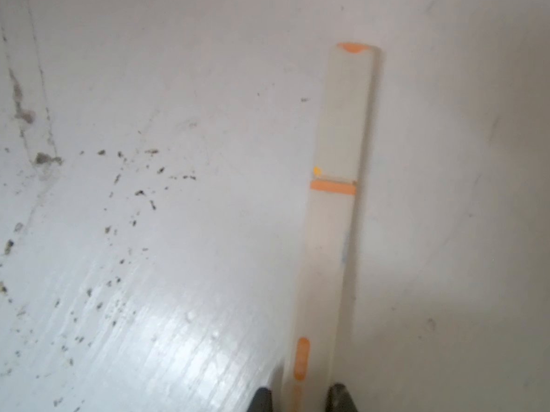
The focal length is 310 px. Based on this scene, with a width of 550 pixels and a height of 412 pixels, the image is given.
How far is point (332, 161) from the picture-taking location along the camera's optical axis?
0.10 metres

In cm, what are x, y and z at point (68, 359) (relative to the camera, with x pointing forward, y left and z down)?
(10.9, 6.9, 4.9)

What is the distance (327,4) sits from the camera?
10.2 cm

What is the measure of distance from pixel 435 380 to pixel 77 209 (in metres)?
0.13

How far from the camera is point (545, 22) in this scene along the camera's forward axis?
0.09 meters

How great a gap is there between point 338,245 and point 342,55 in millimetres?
55

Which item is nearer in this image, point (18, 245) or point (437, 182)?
point (437, 182)

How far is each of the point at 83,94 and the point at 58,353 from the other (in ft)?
0.27

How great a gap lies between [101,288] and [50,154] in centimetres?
4.7

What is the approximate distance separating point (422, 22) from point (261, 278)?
90 millimetres

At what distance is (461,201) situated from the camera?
0.296 feet

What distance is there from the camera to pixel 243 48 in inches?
4.15

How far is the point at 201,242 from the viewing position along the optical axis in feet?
0.34

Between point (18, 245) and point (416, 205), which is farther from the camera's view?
point (18, 245)

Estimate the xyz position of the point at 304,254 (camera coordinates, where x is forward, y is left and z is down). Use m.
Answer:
(0.095, -0.010, 0.014)

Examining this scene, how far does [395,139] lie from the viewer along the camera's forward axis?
0.311ft

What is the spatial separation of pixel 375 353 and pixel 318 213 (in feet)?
0.14

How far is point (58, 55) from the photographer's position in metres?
0.12

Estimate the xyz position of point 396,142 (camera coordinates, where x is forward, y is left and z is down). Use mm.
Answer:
(95, -38, -18)

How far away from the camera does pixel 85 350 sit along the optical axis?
108 millimetres
